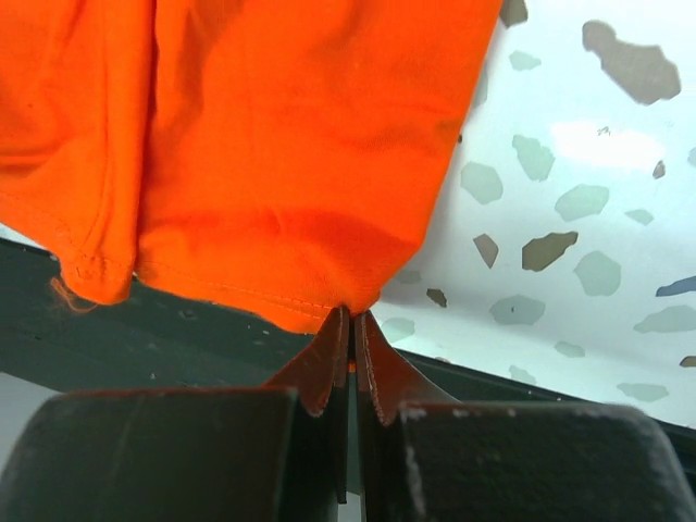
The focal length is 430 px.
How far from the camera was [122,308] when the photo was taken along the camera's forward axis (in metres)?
0.22

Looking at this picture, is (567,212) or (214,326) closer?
(567,212)

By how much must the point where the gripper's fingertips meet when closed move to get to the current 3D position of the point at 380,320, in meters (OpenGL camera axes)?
(0.011, -0.005, -0.034)

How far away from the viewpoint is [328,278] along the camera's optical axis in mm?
152

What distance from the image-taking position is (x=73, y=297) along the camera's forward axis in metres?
0.23

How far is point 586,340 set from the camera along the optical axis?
0.532 ft

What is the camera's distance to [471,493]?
2.9 cm

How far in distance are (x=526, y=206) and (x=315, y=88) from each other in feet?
0.26

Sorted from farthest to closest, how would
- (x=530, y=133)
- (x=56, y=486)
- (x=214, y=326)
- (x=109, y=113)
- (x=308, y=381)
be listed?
1. (x=214, y=326)
2. (x=109, y=113)
3. (x=530, y=133)
4. (x=308, y=381)
5. (x=56, y=486)

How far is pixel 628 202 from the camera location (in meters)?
0.13

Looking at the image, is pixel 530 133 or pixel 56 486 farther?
pixel 530 133

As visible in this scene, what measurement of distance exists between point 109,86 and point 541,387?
0.20 meters

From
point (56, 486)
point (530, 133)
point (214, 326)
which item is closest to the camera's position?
point (56, 486)

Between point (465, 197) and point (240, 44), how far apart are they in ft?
0.29

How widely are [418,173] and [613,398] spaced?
0.12 metres

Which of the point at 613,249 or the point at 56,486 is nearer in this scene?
the point at 56,486

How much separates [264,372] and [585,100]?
0.18 m

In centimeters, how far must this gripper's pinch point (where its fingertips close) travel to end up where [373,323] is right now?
2.4

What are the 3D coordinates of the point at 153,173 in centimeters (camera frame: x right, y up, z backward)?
(-7.7, 3.6, -16.1)

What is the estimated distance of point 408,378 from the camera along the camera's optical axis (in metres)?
0.09

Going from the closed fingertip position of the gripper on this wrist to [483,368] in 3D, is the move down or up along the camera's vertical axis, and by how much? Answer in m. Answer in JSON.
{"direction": "down", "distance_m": 0.025}

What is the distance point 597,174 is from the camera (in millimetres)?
131

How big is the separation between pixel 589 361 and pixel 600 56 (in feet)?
0.36

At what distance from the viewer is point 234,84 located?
0.14 meters

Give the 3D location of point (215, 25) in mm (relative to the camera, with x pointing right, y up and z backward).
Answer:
(-44, 76, -134)

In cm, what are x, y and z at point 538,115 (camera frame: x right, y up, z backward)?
(5.4, 4.5, -12.6)

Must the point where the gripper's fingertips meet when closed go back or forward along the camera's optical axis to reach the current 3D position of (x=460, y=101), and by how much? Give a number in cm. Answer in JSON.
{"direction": "back", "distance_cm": 2.3}
